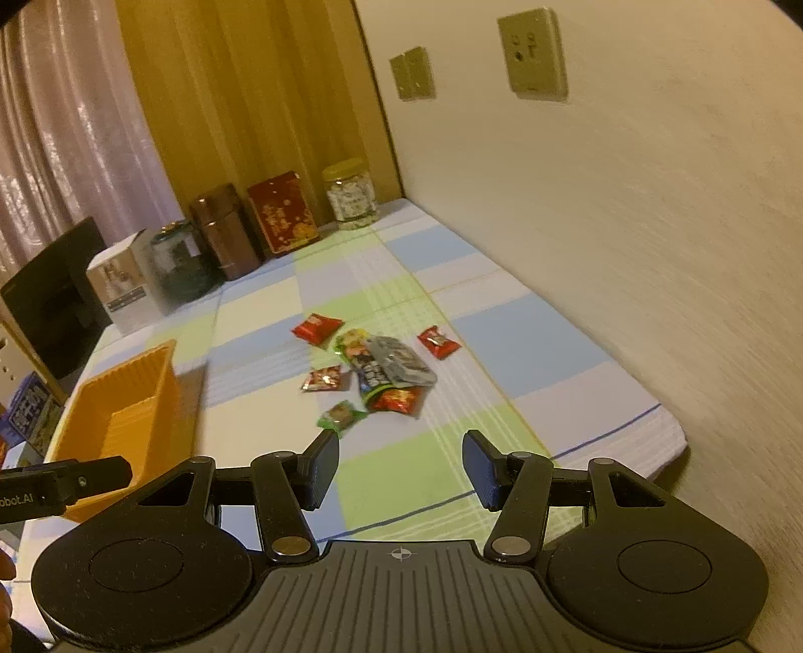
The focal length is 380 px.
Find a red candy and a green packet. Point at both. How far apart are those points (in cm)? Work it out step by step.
Red candy: pixel (430, 338), depth ≈ 41.7 cm
Green packet: pixel (341, 416), depth ≈ 36.5 cm
Gap across the image ≈ 12.0 cm
Depth gap = 41.7 - 36.5 = 5.2 cm
Distance = sqrt(gap across the image^2 + depth gap^2) = sqrt(12.0^2 + 5.2^2) = 13.1 cm
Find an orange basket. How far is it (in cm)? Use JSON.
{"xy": [121, 413], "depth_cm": 48.0}
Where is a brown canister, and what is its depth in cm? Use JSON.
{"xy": [219, 214], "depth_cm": 67.0}
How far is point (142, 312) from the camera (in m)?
0.681
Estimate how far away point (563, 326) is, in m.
0.401
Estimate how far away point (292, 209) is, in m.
0.718
